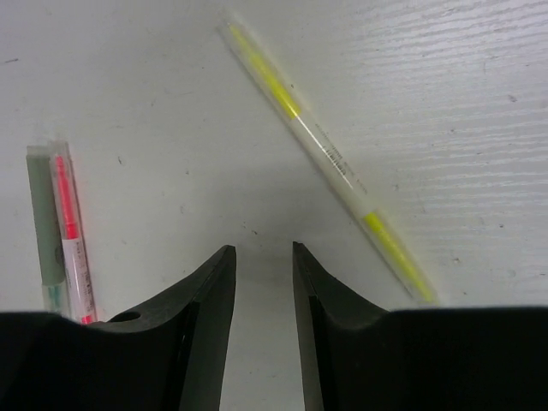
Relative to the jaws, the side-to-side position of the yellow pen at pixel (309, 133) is 0.020 metres right.
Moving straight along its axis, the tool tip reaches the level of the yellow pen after 0.034 metres.
